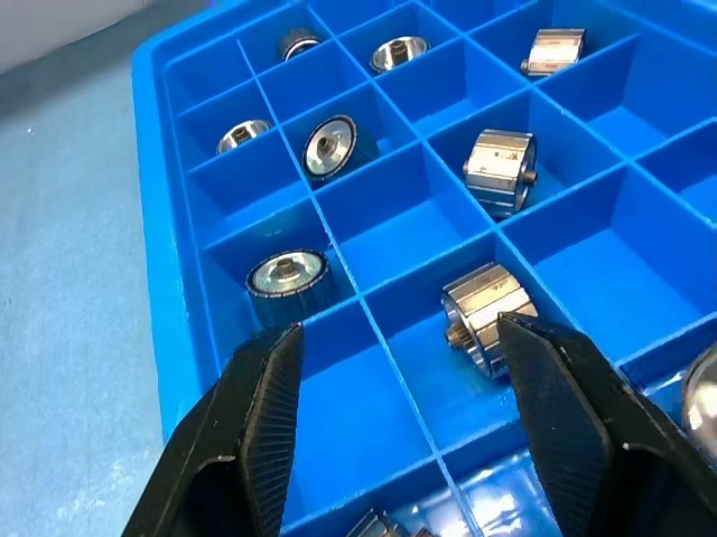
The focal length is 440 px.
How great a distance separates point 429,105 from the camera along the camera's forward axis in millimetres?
238

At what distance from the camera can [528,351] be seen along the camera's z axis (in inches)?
3.50

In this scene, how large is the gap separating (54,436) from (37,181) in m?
0.242

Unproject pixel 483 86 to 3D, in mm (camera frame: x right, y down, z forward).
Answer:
(62, -95, 222)

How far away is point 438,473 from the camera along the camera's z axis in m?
0.127

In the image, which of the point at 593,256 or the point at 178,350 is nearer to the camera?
the point at 178,350

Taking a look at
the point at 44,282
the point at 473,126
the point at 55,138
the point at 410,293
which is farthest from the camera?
the point at 55,138

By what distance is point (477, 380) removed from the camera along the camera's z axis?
0.525ft

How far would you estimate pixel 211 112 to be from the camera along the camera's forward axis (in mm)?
261

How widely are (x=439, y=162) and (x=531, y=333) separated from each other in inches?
4.33

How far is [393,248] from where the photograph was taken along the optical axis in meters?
0.203

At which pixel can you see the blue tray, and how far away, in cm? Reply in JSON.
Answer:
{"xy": [169, 201], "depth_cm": 18.5}

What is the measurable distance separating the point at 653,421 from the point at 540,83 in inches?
6.50

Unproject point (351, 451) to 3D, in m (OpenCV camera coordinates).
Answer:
(-0.003, 0.064, 0.158)

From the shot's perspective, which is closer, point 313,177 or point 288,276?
point 288,276

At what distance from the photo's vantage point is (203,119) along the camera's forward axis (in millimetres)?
260

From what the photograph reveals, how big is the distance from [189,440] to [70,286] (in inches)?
10.33

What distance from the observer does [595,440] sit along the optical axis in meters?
0.064
